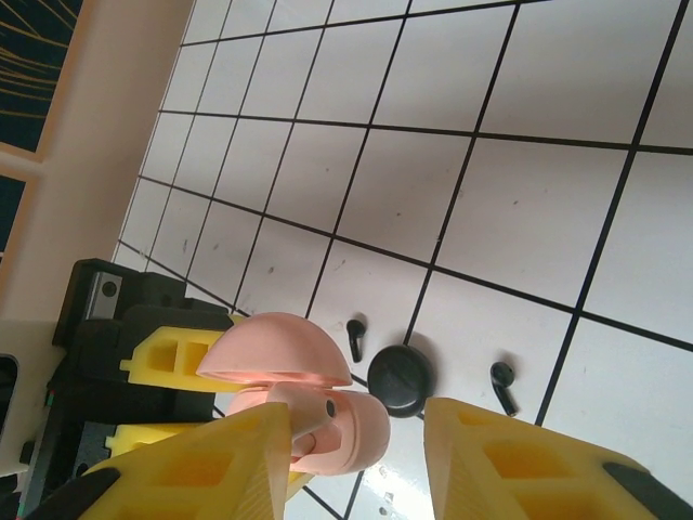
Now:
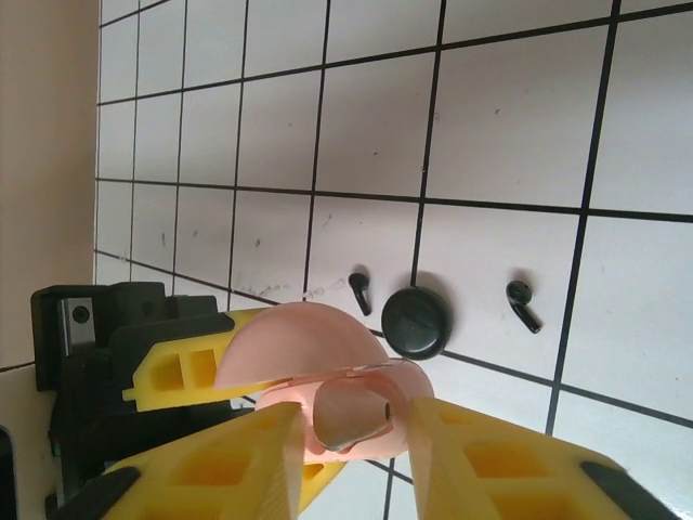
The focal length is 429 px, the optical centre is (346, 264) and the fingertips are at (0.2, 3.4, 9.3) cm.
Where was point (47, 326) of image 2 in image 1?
[78, 291]
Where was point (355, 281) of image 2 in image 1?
[353, 327]
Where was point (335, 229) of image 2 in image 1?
[345, 274]
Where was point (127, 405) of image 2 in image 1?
[121, 374]
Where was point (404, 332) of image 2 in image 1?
[387, 386]
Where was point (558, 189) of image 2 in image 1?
[557, 286]
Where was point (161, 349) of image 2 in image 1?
[165, 333]
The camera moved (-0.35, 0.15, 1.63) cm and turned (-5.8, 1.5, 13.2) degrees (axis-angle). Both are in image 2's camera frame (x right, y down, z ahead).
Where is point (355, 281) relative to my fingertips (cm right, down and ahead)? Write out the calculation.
In image 1: (353, 327)
Lens distortion: small
With the camera's turn undone = (353, 327) rotated by (5.8, -1.5, -13.2) degrees = (351, 282)
Shift in x = 351 − 355 = -4 px, too small to triangulate
Depth by eye ≈ 32.1 cm
Right of the camera = (x − centre x) × depth ÷ focal length = (355 − 346) × 32.1 ÷ 429 = 0.7 cm
Down from the camera = (y − centre y) × depth ÷ focal length = (281 − 264) × 32.1 ÷ 429 = 1.3 cm
From the fingertips = (right, down, depth) − fingertips = (0.7, 1.3, 32.1) − (0.2, 3.4, 9.3) = (0.5, -2.1, 22.8) cm
Between the fingers? no
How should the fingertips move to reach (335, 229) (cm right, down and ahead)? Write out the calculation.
In image 1: (345, 274)
Lens distortion: small
With the camera's turn undone = (345, 274) rotated by (5.8, -1.5, -13.2) degrees = (331, 232)
Shift in x = 331 − 335 = -4 px, too small to triangulate
Depth by eye ≈ 33.9 cm
Right of the camera = (x − centre x) × depth ÷ focal length = (335 − 346) × 33.9 ÷ 429 = -0.9 cm
Down from the camera = (y − centre y) × depth ÷ focal length = (229 − 264) × 33.9 ÷ 429 = -2.8 cm
From the fingertips = (right, down, depth) − fingertips = (-0.9, -2.8, 33.9) − (0.2, 3.4, 9.3) = (-1.1, -6.2, 24.6) cm
Between the fingers? no
